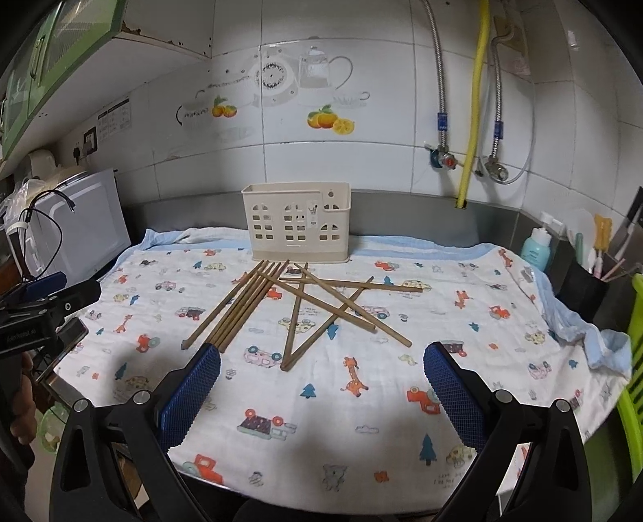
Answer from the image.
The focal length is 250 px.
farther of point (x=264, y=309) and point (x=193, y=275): Point (x=193, y=275)
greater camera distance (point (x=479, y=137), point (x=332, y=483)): Point (x=479, y=137)
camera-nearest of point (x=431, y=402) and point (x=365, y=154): Point (x=431, y=402)
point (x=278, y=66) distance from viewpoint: 16.4 inches
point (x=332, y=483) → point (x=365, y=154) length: 21.9 inches
